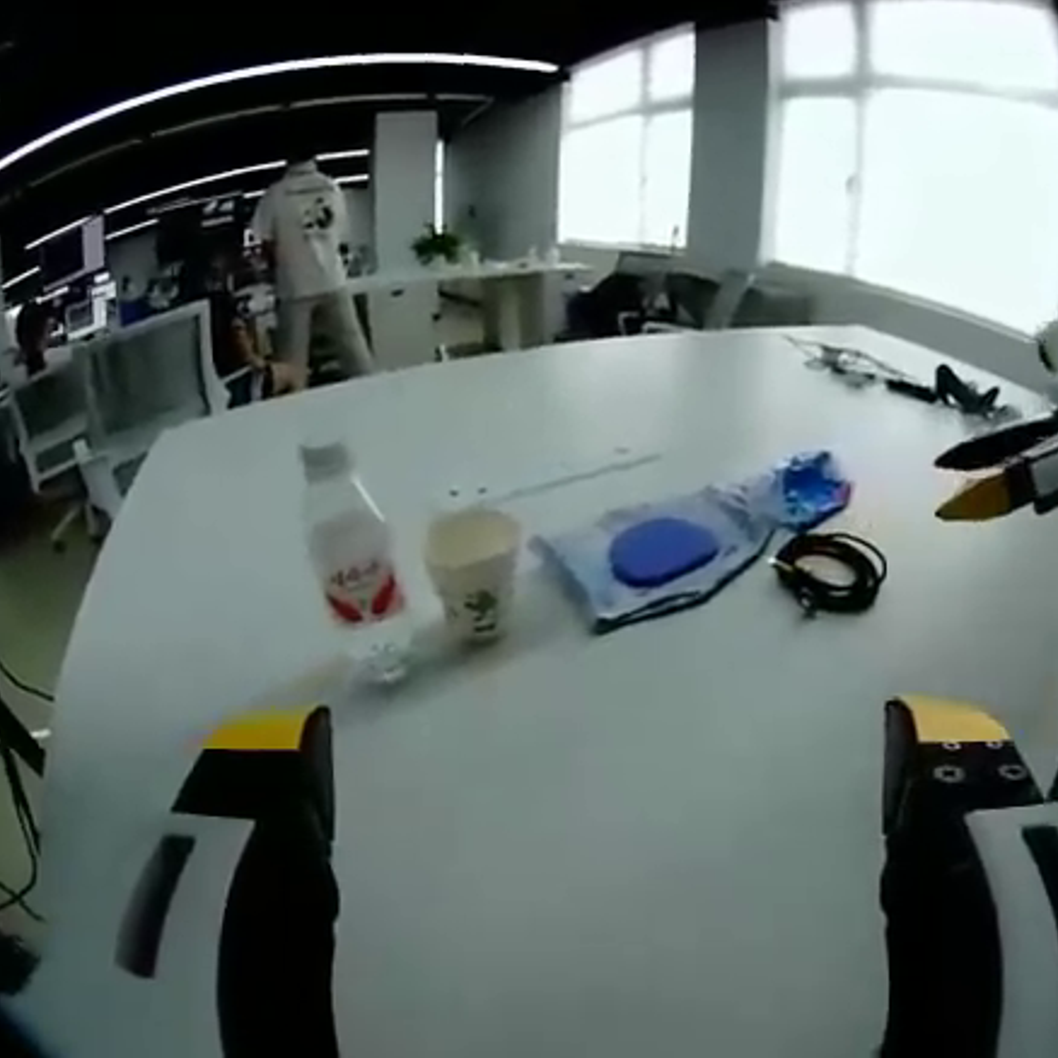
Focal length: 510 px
The blue packet lies, in relation to the paper cup, on the right side of it in the image.
Horizontal move in the image needed to bring the blue packet to the white power strip: left.
toward the paper cup, the camera-relative depth direction for the blue packet: closer
